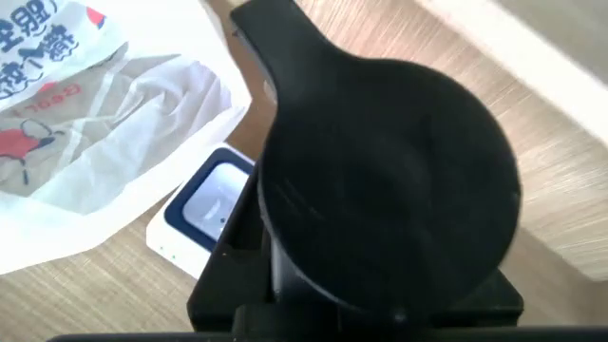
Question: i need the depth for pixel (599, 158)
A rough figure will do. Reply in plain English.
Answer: Pixel (599, 158) lies at roughly 35 cm from the camera.

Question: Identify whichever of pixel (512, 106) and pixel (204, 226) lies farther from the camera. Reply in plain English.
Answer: Between pixel (512, 106) and pixel (204, 226), the greater distance from the camera belongs to pixel (512, 106).

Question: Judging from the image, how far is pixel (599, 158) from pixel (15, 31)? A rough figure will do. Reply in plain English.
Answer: distance from pixel (599, 158) to pixel (15, 31) is roughly 63 cm

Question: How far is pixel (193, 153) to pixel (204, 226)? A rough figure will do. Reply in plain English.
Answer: Straight-line distance, pixel (193, 153) to pixel (204, 226): 8 cm.

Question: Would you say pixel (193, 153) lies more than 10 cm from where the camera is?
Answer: yes

